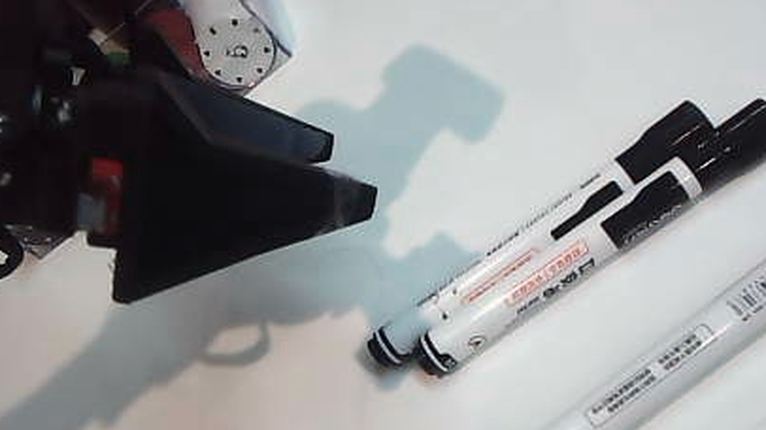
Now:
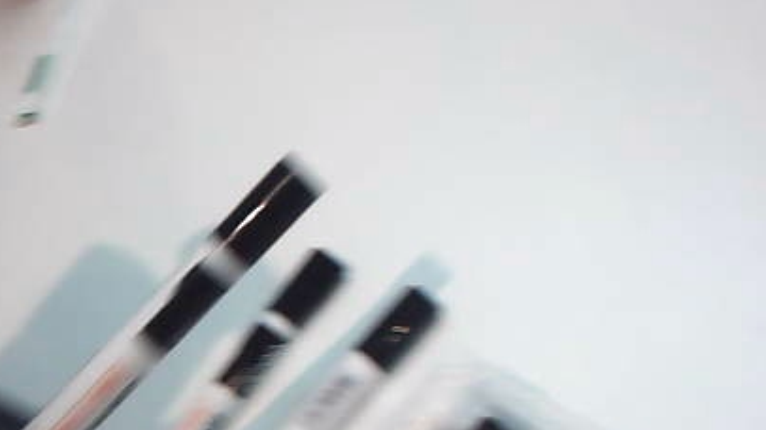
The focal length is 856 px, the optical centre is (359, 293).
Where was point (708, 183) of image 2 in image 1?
out of view
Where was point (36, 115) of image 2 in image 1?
out of view
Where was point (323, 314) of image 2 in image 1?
[748, 183]
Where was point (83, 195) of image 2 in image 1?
[449, 27]
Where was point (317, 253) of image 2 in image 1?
[756, 109]
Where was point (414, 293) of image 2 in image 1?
out of view
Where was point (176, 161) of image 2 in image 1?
out of view
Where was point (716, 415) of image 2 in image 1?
out of view
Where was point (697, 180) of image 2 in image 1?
out of view
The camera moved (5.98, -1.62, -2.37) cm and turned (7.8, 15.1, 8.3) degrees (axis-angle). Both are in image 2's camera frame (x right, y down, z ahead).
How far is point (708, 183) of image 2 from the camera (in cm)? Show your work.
Same point in image 1: out of view, so can't triangulate
Depth ≈ 28.9 cm
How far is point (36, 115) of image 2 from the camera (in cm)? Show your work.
Same point in image 1: out of view, so can't triangulate
Depth ≈ 49.0 cm
